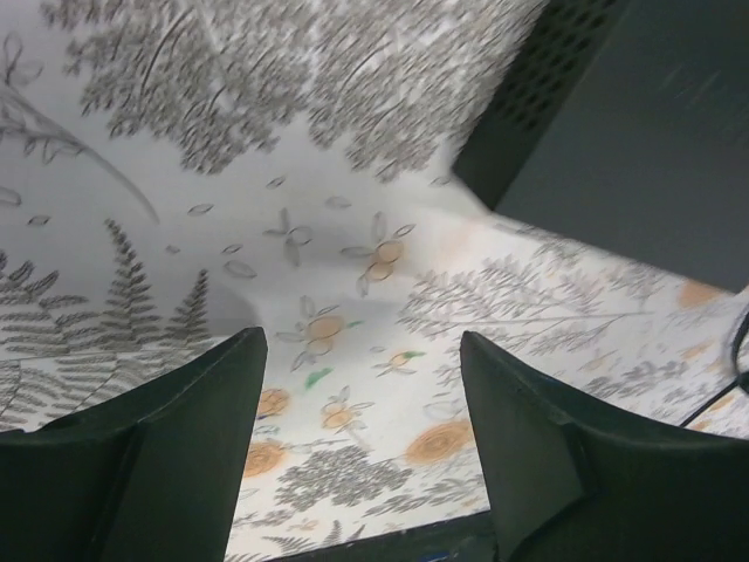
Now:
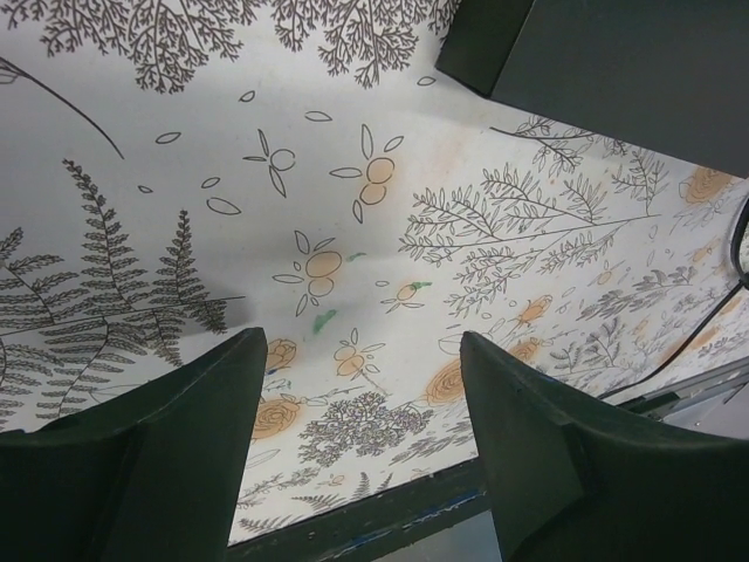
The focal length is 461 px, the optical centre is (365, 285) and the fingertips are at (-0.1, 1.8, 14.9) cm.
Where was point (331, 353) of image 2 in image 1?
[321, 406]
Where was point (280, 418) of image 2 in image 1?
[263, 460]
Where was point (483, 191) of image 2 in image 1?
[484, 277]
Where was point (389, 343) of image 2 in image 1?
[377, 403]
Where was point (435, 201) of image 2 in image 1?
[438, 282]
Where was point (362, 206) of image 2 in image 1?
[368, 281]
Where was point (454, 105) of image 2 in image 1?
[464, 203]
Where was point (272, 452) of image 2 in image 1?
[250, 491]
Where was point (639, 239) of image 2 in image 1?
[632, 333]
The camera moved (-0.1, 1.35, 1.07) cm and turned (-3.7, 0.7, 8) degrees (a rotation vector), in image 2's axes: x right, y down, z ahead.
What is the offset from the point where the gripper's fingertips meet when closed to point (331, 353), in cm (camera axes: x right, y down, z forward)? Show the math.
In image 1: (321, 406)
Lens distortion: small
Without the rotation = (321, 406) rotated by (3.7, -0.7, -8) degrees = (331, 380)
Disparity in y = 380 − 353 = 27 px
Pixels from centre = 380 − 285 = 95 px
Depth = (focal length × move down − pixels from centre × move ahead) / disparity = (461 × 1.35 − 95 × 1.07) / 27 = (622.35 − 101.65) / 27 = 520.7 / 27 = 19.3 cm
Right of the camera = (x − centre x) × depth / focal length = (331 − 365) × 19.3 / 461 = -1.4 cm
Down from the camera = (y − centre y) × depth / focal length = (353 − 285) × 19.3 / 461 = 2.8 cm
Offset = (right, down, depth) − fingertips = (-1.4, 2.8, 19.3) − (-0.1, 1.8, 14.9) = (-1.3, 1.0, 4.4) cm
Would the fingertips close on that exact spot? no
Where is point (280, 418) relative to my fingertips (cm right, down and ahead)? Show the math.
In image 1: (263, 460)
Lens distortion: small
Without the rotation = (263, 460) rotated by (3.7, -0.7, -8) degrees = (282, 440)
Disparity in y = 440 − 418 = 22 px
Pixels from centre = 440 − 285 = 155 px
Depth = (focal length × move down − pixels from centre × move ahead) / disparity = (461 × 1.35 − 155 × 1.07) / 22 = (622.35 − 165.85) / 22 = 456.5 / 22 = 20.8 cm
Right of the camera = (x − centre x) × depth / focal length = (280 − 365) × 20.8 / 461 = -3.8 cm
Down from the camera = (y − centre y) × depth / focal length = (418 − 285) × 20.8 / 461 = 6.0 cm
Offset = (right, down, depth) − fingertips = (-3.8, 6.0, 20.8) − (-0.1, 1.8, 14.9) = (-3.7, 4.2, 5.9) cm
Would the fingertips close on that exact spot? no
